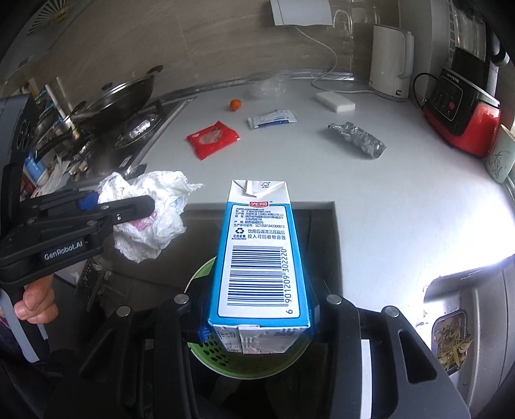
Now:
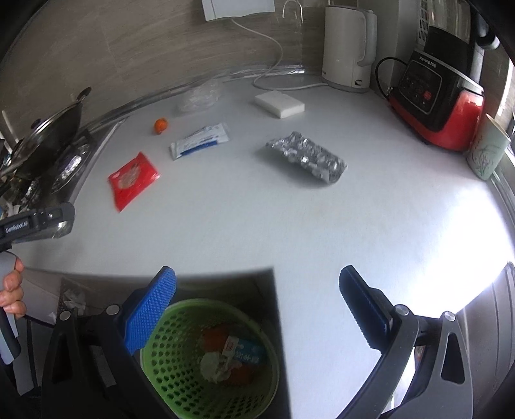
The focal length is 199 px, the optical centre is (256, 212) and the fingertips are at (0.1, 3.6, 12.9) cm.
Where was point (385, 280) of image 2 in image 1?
[412, 229]
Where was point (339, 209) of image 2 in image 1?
[380, 175]
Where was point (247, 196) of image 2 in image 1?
[314, 158]
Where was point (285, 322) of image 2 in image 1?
[342, 239]
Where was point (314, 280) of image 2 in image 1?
[362, 216]
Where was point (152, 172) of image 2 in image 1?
[234, 135]
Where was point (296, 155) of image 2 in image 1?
[349, 137]
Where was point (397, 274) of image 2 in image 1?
[422, 228]
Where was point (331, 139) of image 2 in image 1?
[376, 131]
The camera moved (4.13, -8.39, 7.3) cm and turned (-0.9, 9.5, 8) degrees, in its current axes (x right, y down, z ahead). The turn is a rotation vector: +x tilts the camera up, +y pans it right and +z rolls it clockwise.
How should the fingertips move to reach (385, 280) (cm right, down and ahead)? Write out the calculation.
Match in image 1: (412, 229)
Lens distortion: too large to triangulate
Estimated depth ~ 17.0 cm
Right of the camera ~ 13.7 cm
Down from the camera ~ 7.3 cm
From the fingertips = (right, down, depth) - fingertips = (13.7, 7.3, 17.0) - (0.1, 3.6, 12.9) = (13.6, 3.7, 4.1) cm
If I closed now, would that point be between the fingertips? no
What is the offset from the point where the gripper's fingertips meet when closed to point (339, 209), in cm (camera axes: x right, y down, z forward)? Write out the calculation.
Match in image 1: (380, 175)
Lens distortion: too large to triangulate
Estimated depth ~ 22.7 cm
Right of the camera ~ 10.1 cm
Down from the camera ~ -0.4 cm
From the fingertips = (right, down, depth) - fingertips = (10.1, -0.4, 22.7) - (0.1, 3.6, 12.9) = (10.0, -4.0, 9.8) cm
If I closed now, would that point be between the fingertips? no
